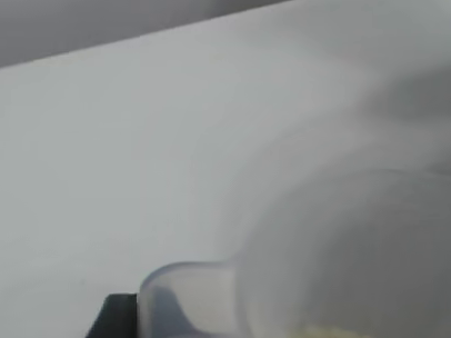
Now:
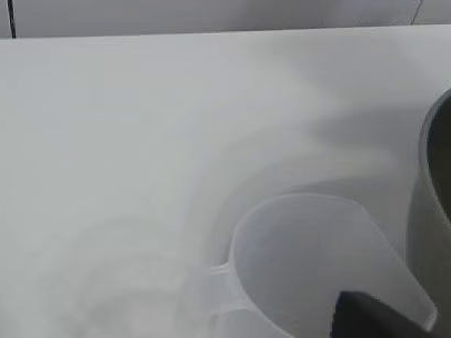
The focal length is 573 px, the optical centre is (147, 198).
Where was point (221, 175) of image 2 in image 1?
[261, 214]
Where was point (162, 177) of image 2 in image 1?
[184, 234]
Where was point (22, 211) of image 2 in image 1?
[2, 327]
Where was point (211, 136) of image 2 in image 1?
[232, 166]
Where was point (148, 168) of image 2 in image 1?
[162, 226]
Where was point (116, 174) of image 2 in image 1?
[121, 243]
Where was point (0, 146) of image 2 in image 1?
out of view
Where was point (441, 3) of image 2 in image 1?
out of view
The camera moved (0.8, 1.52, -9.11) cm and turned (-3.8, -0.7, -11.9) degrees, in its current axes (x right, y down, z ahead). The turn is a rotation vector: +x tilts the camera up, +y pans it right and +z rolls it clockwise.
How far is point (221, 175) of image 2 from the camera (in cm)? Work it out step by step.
Match in image 1: (261, 214)
Lens distortion: small
Corrected for the turn = (261, 214) rotated by (3.8, 0.7, 11.9) degrees = (266, 200)
Shift in x = 266 − 221 = 45 px
Pixels from centre = 266 − 147 = 119 px
Depth = (focal length × move right − pixels from centre × move ahead) ÷ shift = (573 × 0.8 − 119 × (-9.11)) ÷ 45 = (458.4 − (-1084.09)) ÷ 45 = 1542.49 ÷ 45 = 34.3 cm
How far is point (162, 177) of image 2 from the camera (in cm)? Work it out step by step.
Match in image 1: (184, 234)
Lens distortion: small
Corrected for the turn = (184, 234) rotated by (3.8, 0.7, 11.9) degrees = (187, 204)
Shift in y = 204 − 177 = 27 px
Pixels from centre = 204 − 198 = 6 px
Depth = (focal length × move down − pixels from centre × move ahead) ÷ shift = (573 × 1.52 − 6 × (-9.11)) ÷ 27 = (870.96 − (-54.66)) ÷ 27 = 925.62 ÷ 27 = 34.3 cm
